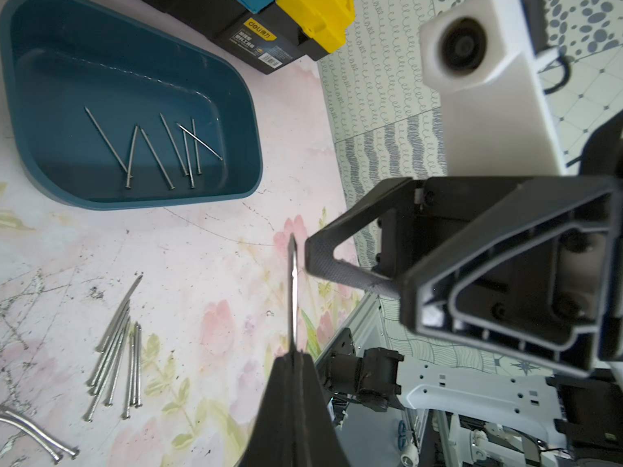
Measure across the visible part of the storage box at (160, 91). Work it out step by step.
Physical span: about 24.4 cm
Edges: (8, 106), (245, 83)
Apparent span = sqrt((245 - 8)^2 + (106 - 83)^2) = 238 px
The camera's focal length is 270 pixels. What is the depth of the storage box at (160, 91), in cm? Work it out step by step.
Distance = focal length * physical span / apparent span = 270 * 24.4 / 238 = 27.7 cm
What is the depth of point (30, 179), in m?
0.23
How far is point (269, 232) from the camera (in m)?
0.47
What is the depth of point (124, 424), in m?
0.27
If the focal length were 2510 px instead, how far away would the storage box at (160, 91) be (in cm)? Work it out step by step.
Distance = focal length * physical span / apparent span = 2510 * 24.4 / 238 = 257.3 cm
